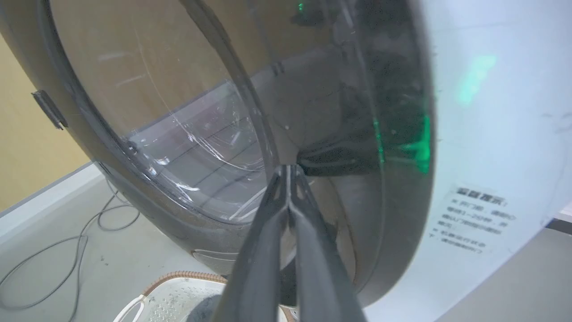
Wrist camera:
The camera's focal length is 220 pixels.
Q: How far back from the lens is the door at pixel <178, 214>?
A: 32.2 centimetres
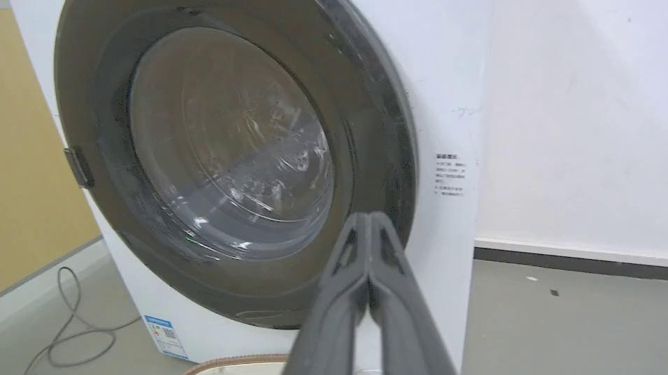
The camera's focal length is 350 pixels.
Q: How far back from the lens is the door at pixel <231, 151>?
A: 49.0 centimetres
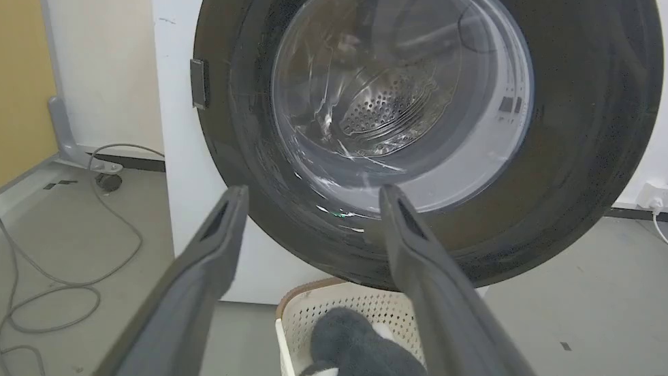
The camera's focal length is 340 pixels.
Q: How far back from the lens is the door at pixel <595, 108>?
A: 33.3 centimetres
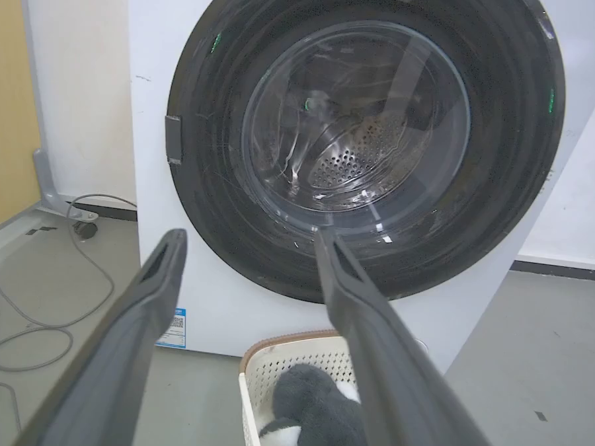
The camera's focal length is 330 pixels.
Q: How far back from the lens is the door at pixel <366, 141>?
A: 49.3 centimetres
